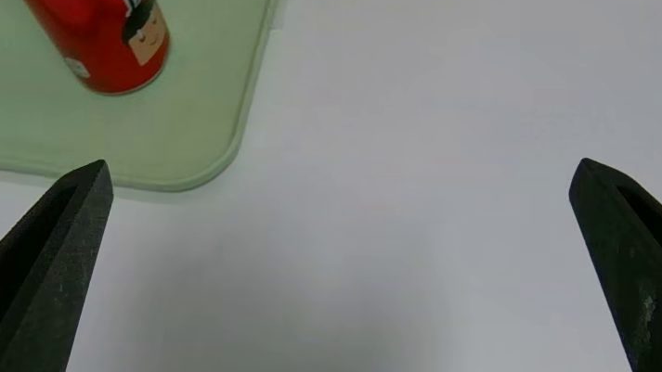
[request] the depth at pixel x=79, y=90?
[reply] 317 mm.
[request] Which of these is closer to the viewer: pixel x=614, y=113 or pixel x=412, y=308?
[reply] Pixel x=412, y=308.
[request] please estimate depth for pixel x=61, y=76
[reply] 322 mm.
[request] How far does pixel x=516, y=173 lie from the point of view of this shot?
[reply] 291 mm.
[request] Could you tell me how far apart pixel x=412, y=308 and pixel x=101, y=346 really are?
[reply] 138 mm.
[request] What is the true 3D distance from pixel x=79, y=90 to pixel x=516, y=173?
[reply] 229 mm.
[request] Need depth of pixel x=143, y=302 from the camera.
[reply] 266 mm.
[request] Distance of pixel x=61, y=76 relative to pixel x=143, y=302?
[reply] 141 mm.
